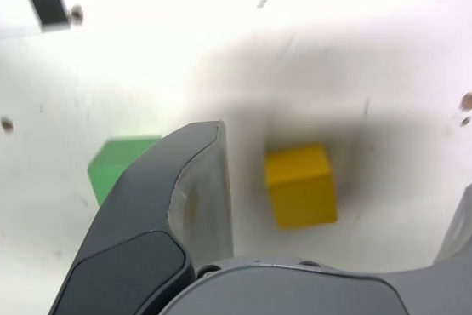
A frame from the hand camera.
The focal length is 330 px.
**Sweeping the yellow cube @ [298, 174] farther from the green cube @ [116, 154]: fingers go on which side of the yellow cube @ [298, 174], right or left, in the camera view?**
left

**From the camera's view, does putting your hand on the left side of the yellow cube @ [298, 174] and pushing move the yellow cube @ [298, 174] toward the green cube @ [116, 154]?**
no

